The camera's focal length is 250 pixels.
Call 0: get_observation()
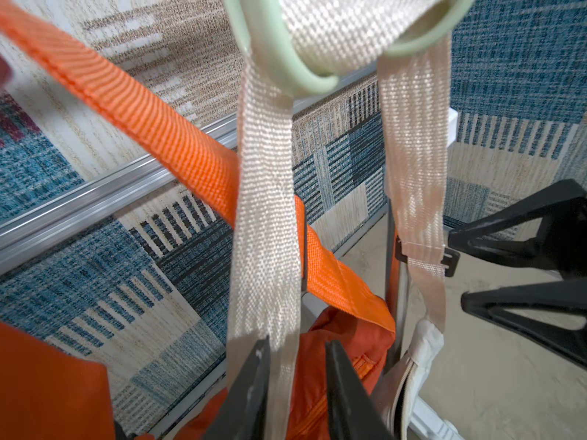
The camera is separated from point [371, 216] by 68.0 centimeters.
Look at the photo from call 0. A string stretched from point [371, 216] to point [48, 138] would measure 63.3 centimeters.
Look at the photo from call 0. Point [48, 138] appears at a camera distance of 22.9 centimeters.
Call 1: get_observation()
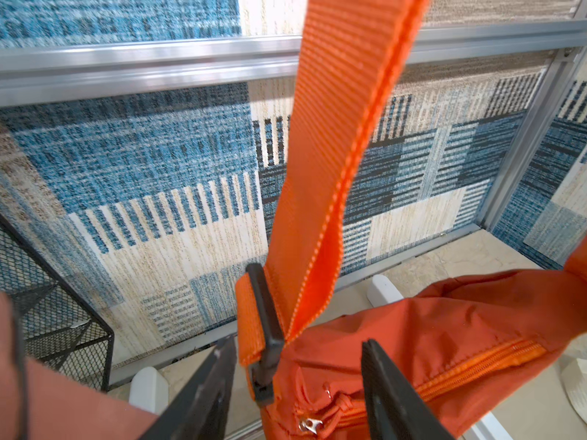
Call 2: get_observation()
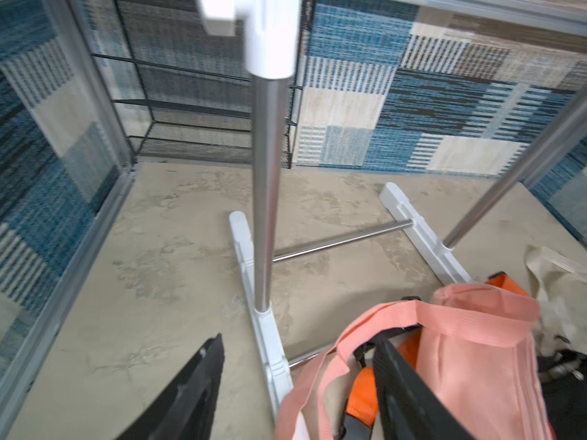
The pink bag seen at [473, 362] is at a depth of 31.4 centimeters.
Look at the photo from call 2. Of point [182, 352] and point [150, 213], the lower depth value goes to point [182, 352].
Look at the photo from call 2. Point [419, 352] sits 34.6 centimeters from the camera.
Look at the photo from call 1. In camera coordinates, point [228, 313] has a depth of 42.4 centimeters.
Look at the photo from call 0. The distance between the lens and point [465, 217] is 59.1 centimeters.
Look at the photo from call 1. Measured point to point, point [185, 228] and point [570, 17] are 67.5 centimeters apart.
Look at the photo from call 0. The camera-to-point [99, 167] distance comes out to 26.3 centimeters.
